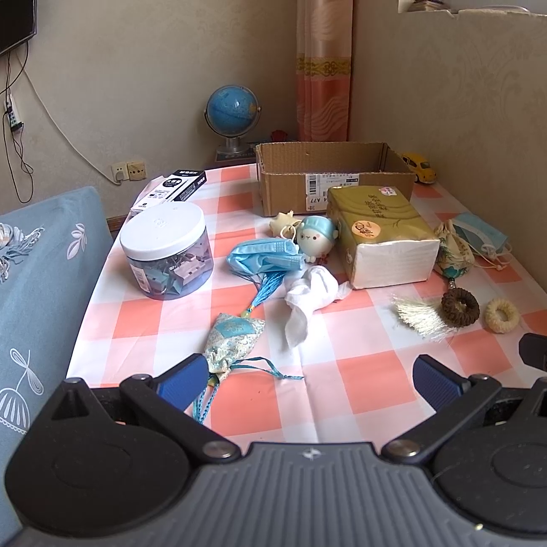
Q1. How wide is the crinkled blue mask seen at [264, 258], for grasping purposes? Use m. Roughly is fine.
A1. The real width of the crinkled blue mask seen at [264, 258] is roughly 0.04 metres.

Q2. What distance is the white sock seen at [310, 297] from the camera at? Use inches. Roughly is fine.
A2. The white sock seen at [310, 297] has a depth from the camera of 11 inches.

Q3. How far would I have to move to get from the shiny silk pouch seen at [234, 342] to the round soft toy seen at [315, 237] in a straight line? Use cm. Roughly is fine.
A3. Taking depth into account, the shiny silk pouch seen at [234, 342] and the round soft toy seen at [315, 237] are 15 centimetres apart.

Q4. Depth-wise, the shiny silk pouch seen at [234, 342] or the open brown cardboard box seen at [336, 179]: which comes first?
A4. Between the shiny silk pouch seen at [234, 342] and the open brown cardboard box seen at [336, 179], the one that comes first in depth is the shiny silk pouch.

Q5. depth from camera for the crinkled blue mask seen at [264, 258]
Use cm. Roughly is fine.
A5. Seen from the camera, the crinkled blue mask seen at [264, 258] lies at a depth of 33 centimetres.

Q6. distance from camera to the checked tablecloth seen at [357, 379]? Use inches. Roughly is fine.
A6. The estimated depth of the checked tablecloth seen at [357, 379] from the camera is 10 inches.

